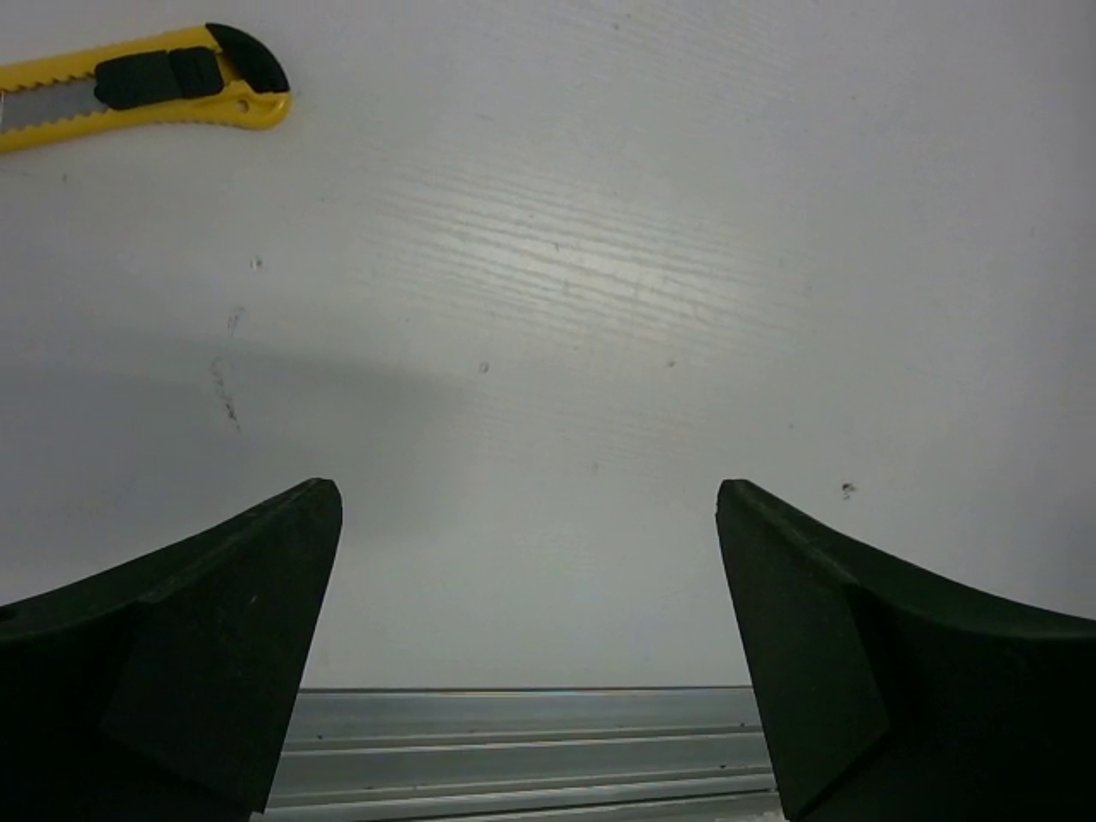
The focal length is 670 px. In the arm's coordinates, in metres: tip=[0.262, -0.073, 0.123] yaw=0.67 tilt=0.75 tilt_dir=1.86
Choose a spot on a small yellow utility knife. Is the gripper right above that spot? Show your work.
Small yellow utility knife: at (211, 76)
Where the gripper would land: (436, 401)
Offset right in the image ≈ -0.069 m
Offset up in the image ≈ 0.112 m
Image right, in the arm's axes = (cos(yaw), sin(yaw)) = (cos(0.67), sin(0.67)) = (0.784, 0.621)
Image up, in the arm's axes = (-sin(yaw), cos(yaw)) = (-0.621, 0.784)
Move = offset right × image right + offset up × image up = -0.069 × (0.784, 0.621) + 0.112 × (-0.621, 0.784) = (-0.124, 0.045) m
New position = tip + move = (0.262, -0.073) + (-0.124, 0.045) = (0.138, -0.028) m
Distance to move = √((-0.124)² + 0.045²) = 0.132 m
Lined up (within 0.02 m)? 0.132 ≥ 0.02, so no
